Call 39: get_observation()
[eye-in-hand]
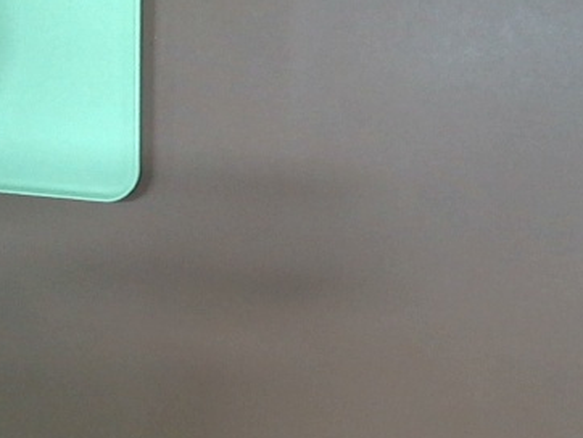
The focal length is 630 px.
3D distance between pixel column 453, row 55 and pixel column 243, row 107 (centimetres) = 20.3
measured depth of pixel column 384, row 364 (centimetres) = 63.8
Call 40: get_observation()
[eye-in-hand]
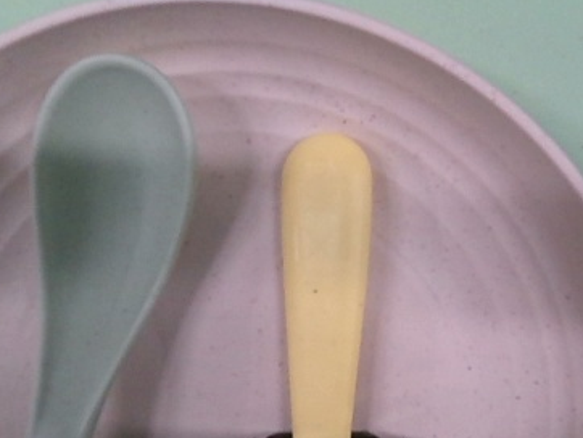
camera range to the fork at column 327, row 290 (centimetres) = 14.5
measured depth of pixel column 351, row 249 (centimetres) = 14.4
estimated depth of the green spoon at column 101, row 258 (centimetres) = 14.8
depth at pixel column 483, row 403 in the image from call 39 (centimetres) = 62.9
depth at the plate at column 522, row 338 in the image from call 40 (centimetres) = 15.1
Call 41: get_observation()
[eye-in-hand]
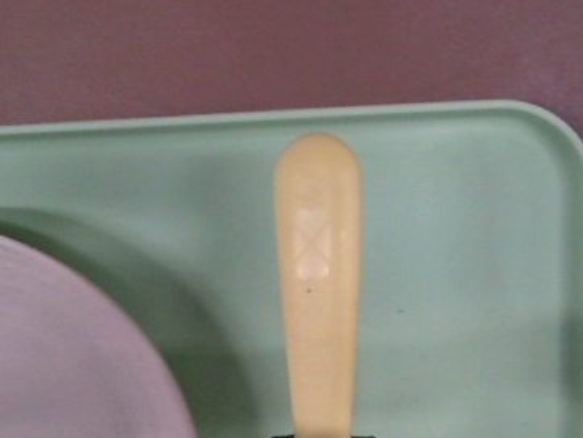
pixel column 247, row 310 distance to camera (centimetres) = 24.2
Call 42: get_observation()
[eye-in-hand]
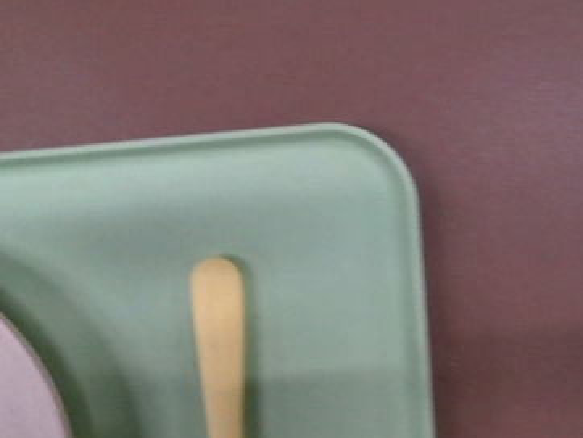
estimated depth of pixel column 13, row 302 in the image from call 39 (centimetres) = 68.8
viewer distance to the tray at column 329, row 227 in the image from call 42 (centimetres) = 25.4
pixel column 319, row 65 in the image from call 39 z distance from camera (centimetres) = 59.1
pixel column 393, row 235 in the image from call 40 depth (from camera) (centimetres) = 15.3
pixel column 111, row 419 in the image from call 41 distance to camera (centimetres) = 25.6
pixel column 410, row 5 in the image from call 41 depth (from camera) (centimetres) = 21.8
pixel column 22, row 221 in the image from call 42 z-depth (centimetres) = 28.0
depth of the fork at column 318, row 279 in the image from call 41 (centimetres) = 12.7
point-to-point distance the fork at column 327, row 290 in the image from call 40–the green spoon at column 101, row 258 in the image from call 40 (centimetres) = 5.2
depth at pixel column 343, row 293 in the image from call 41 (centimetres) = 12.8
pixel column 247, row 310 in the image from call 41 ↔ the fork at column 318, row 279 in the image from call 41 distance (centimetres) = 11.9
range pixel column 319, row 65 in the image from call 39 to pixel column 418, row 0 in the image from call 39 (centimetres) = 10.7
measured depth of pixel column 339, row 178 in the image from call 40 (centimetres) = 14.4
